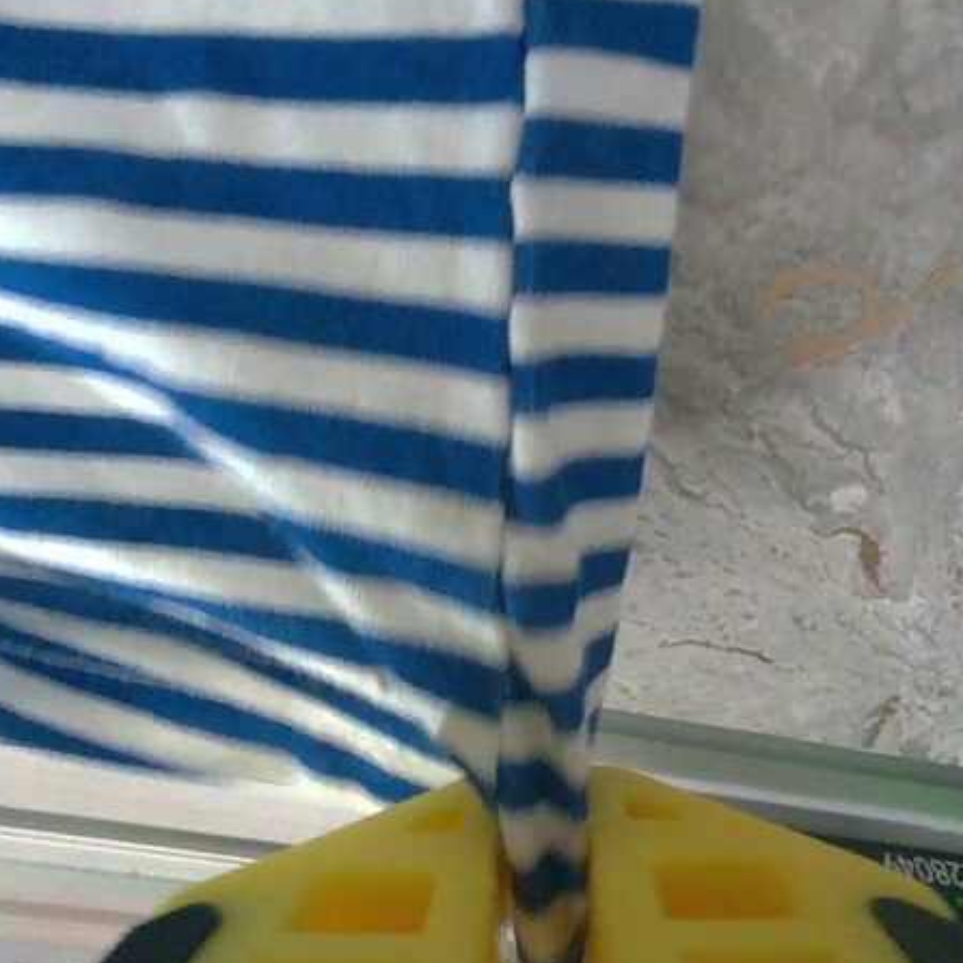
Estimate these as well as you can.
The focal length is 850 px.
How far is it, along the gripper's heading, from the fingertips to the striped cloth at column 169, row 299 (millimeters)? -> Estimated 25 mm.
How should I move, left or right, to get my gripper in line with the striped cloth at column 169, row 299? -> I'm going with left.
